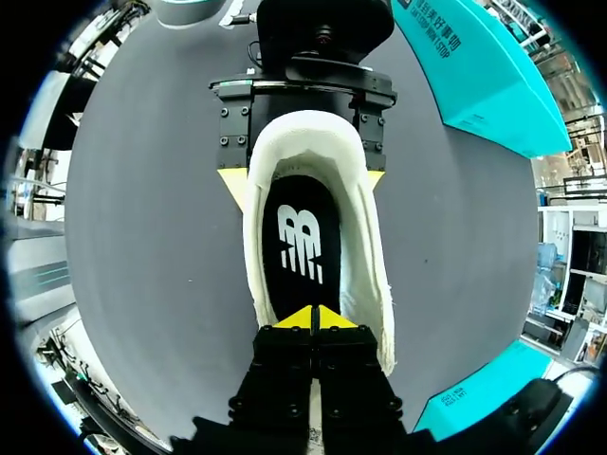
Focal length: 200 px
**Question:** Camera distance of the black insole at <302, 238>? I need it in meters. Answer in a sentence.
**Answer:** The black insole at <302, 238> appears at a camera distance of 0.14 m.

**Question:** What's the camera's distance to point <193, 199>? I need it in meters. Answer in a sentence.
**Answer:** The depth of point <193, 199> is 0.17 m.

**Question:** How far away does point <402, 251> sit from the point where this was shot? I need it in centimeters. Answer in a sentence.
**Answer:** The depth of point <402, 251> is 19 cm.

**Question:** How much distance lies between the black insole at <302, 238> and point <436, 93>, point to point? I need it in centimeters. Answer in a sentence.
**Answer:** A straight line from the black insole at <302, 238> to point <436, 93> would be 26 cm long.

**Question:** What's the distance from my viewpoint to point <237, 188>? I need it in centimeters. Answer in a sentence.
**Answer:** The distance from the camera to point <237, 188> is 12 cm.

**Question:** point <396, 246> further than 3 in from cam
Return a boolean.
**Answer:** true

